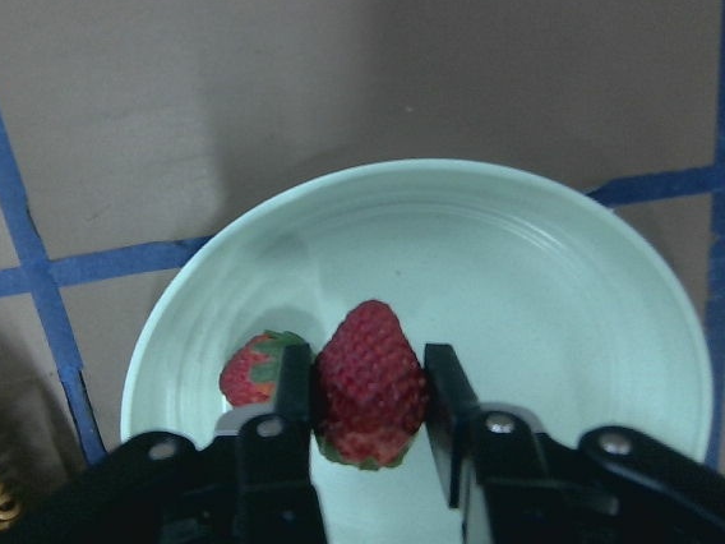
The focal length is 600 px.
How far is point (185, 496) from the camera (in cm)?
10.1
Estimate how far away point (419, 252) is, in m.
0.20
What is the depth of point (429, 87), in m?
0.19
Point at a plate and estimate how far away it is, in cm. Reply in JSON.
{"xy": [567, 319], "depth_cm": 20.9}
